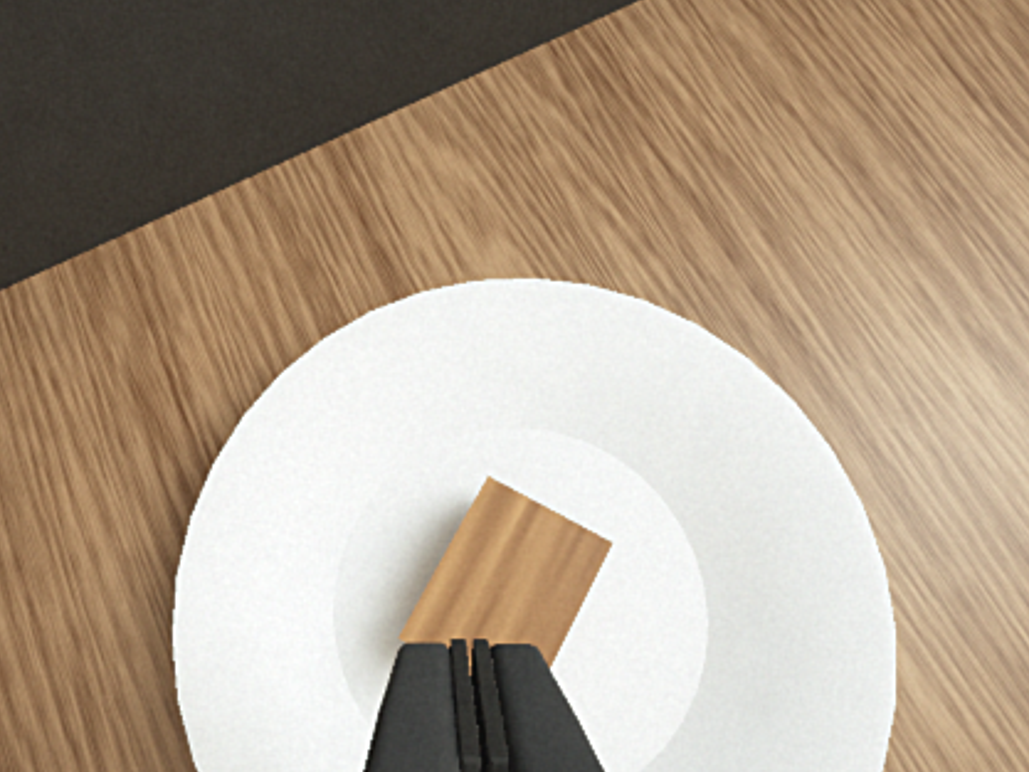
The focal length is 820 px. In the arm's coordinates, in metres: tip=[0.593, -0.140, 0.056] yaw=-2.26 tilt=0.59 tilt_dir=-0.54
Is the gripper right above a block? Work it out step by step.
Block: at (509, 575)
Going straight down, the gripper lands at: (472, 659)
Gap right in the image ≈ 0.008 m
Gap up in the image ≈ 0.017 m
Image right, in the arm's axes = (cos(yaw), sin(yaw)) = (cos(-2.26), sin(-2.26)) = (-0.636, -0.772)
Image up, in the arm's axes = (-sin(yaw), cos(yaw)) = (0.772, -0.636)
Move = gap right × image right + gap up × image up = 0.008 × (-0.636, -0.772) + 0.017 × (0.772, -0.636) = (0.008, -0.017) m
New position = tip + move = (0.593, -0.140) + (0.008, -0.017) = (0.601, -0.157) m
Length of the move = √(0.008² + (-0.017)²) = 0.019 m
Lined up (within 0.02 m)? 0.019 < 0.02, so yes
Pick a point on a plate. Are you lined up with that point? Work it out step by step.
Plate: at (665, 657)
Going straight down, the gripper lands at: (472, 659)
Gap right in the image ≈ 0.043 m
Gap up in the image ≈ 0.001 m
Image right, in the arm's axes = (cos(yaw), sin(yaw)) = (cos(-2.26), sin(-2.26)) = (-0.636, -0.772)
Image up, in the arm's axes = (-sin(yaw), cos(yaw)) = (0.772, -0.636)
Move = gap right × image right + gap up × image up = 0.043 × (-0.636, -0.772) + 0.001 × (0.772, -0.636) = (-0.027, -0.034) m
New position = tip + move = (0.593, -0.140) + (-0.027, -0.034) = (0.566, -0.174) m
Length of the move = √((-0.027)² + (-0.034)²) = 0.043 m
Lined up (within 0.02 m)? 0.043 ≥ 0.02, so no
